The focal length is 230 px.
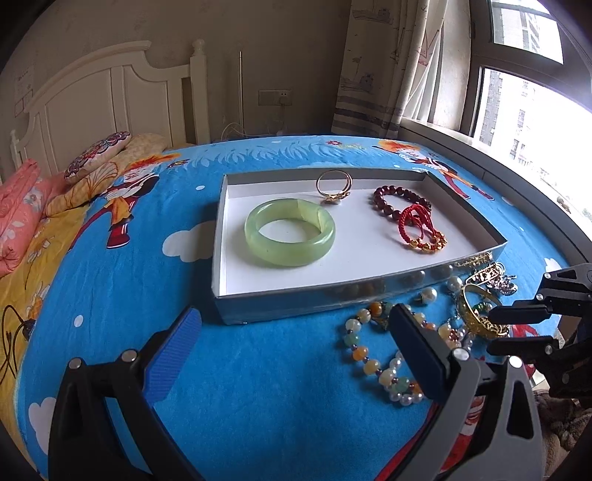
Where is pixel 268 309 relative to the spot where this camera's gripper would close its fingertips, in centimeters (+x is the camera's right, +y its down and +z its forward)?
(-1.6, 0.4, 0.2)

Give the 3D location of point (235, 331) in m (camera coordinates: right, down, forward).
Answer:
(-0.039, 0.057, 0.137)

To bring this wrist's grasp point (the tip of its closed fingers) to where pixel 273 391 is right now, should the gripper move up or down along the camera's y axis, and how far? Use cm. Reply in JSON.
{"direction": "down", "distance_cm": 4.8}

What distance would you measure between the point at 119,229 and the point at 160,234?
7.0 cm

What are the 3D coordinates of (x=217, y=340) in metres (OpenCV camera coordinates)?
(-0.050, 0.062, 0.131)

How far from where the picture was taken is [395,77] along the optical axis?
0.575m

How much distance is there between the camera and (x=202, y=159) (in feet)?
1.247

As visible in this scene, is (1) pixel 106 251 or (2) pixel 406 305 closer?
(2) pixel 406 305

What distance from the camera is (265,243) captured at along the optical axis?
17.0 centimetres

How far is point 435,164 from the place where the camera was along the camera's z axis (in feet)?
1.432

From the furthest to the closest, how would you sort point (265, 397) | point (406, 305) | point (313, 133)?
1. point (313, 133)
2. point (406, 305)
3. point (265, 397)

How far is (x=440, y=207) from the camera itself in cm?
26.9

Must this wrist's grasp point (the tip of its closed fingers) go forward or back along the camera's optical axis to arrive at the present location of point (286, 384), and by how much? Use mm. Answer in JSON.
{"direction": "back", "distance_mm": 18}

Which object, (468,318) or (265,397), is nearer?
(265,397)

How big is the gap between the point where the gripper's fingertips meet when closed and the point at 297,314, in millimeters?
17

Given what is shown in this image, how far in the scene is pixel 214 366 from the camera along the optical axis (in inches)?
4.63

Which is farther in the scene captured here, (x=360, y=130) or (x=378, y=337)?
(x=360, y=130)

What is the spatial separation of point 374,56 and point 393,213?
2.880ft

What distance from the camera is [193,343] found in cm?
9.9

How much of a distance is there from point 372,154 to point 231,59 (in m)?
0.928

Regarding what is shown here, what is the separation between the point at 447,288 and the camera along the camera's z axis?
0.165m

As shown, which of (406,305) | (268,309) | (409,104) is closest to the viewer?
(268,309)

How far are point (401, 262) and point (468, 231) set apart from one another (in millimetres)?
137

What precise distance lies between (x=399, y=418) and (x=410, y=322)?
66 millimetres

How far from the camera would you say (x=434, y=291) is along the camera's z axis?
15.2cm

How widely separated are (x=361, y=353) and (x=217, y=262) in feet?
0.349

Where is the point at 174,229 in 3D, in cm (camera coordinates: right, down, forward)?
(-12.6, -1.5, 21.6)
